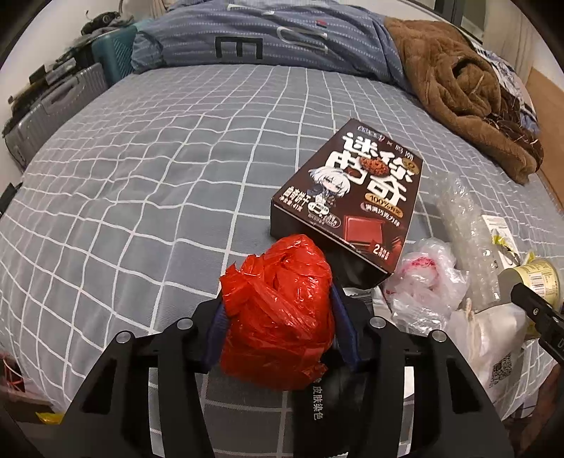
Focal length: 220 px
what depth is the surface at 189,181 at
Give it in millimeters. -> 204 mm
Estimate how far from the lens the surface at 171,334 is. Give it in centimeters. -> 6.5 cm
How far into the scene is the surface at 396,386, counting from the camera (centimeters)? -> 4.3 cm
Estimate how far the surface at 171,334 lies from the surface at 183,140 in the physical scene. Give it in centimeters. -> 25.6 cm
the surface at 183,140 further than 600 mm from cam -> no
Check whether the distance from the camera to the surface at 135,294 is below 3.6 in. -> no
